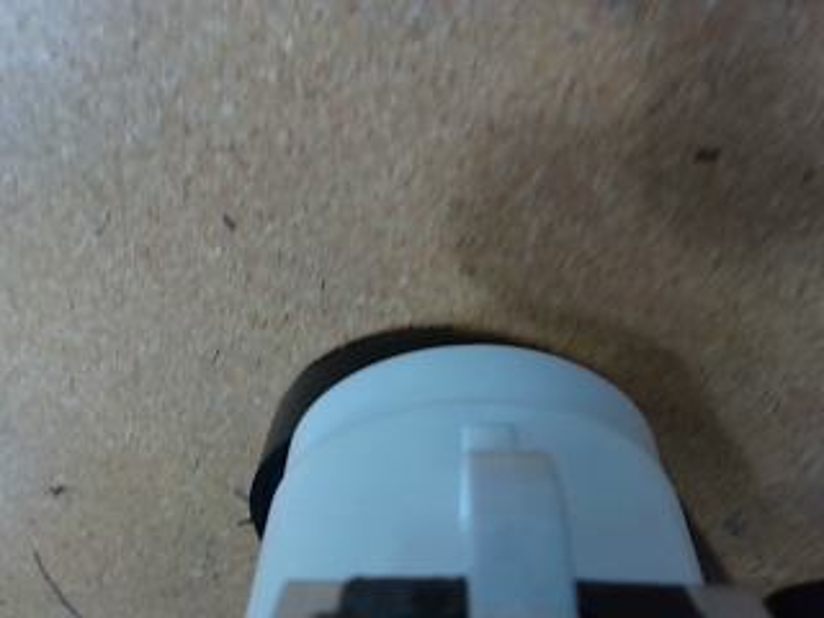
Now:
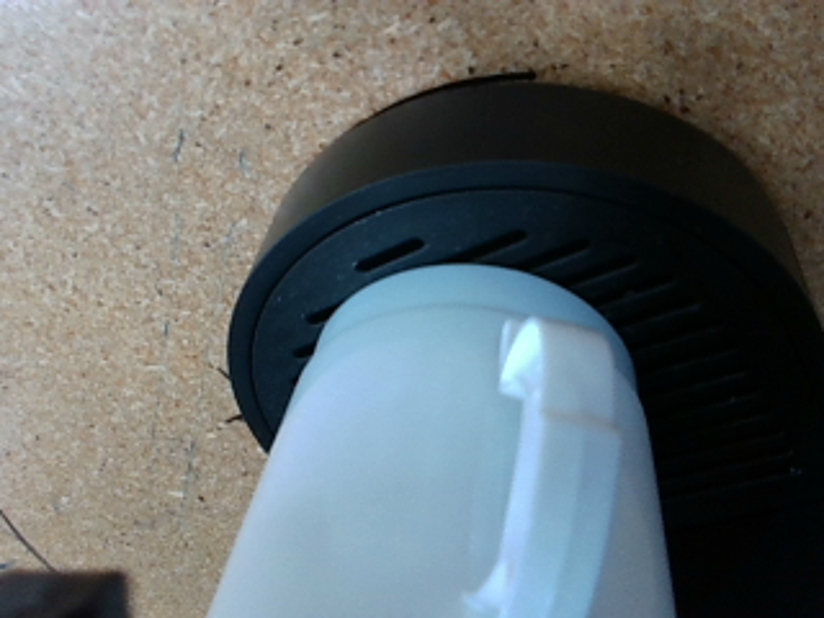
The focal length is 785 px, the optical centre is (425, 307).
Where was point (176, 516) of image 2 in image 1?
[195, 588]
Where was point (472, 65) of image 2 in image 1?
[411, 321]
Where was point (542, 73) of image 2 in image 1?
[455, 327]
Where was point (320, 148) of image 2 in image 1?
[312, 360]
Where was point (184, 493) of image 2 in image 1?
[202, 572]
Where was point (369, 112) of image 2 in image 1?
[345, 342]
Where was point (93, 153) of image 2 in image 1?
[155, 359]
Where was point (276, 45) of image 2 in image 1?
[285, 305]
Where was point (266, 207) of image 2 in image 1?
[274, 392]
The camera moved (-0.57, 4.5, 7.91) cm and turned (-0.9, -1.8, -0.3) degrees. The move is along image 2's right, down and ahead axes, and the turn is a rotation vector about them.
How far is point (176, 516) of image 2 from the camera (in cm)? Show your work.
In image 1: (195, 588)
Lens distortion: small
Corrected for the turn = (195, 588) rotated by (0.9, 1.8, 0.3) degrees = (221, 571)
Disparity in y = 571 - 516 = 55 px
Pixels from centre = 571 - 307 = 264 px
Depth = (focal length * move down - pixels from centre * move ahead) / disparity = (785 * 4.5 - 264 * 7.91) / 55 = (3532.5 - 2088.24) / 55 = 1444.26 / 55 = 26.3 cm
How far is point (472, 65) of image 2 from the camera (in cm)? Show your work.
In image 1: (411, 321)
Lens distortion: small
Corrected for the turn = (411, 321) rotated by (0.9, 1.8, 0.3) degrees = (436, 309)
Disparity in y = 309 - 65 = 244 px
Pixels from centre = 309 - 307 = 2 px
Depth = (focal length * move down - pixels from centre * move ahead) / disparity = (785 * 4.5 - 2 * 7.91) / 244 = (3532.5 - 15.82) / 244 = 3516.68 / 244 = 14.4 cm
